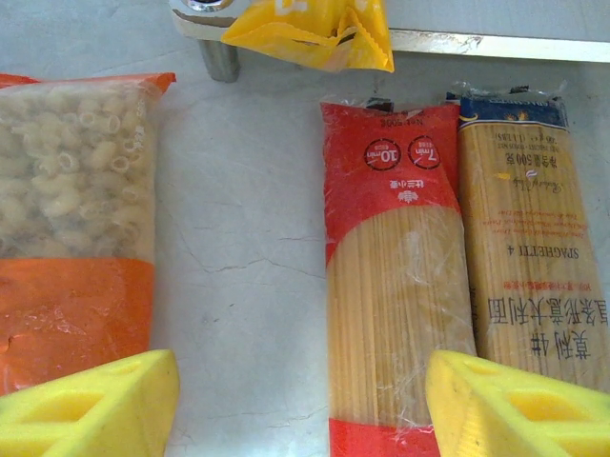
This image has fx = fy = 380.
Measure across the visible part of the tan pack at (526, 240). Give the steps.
Actual size ≈ 7.6 cm
Opposite edges: (466, 248), (589, 233)
Size in pixels = √((589 − 466)² + (248 − 233)²) = 124 px
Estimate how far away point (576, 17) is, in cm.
21.1
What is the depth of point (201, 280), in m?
0.22
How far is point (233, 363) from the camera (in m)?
0.21
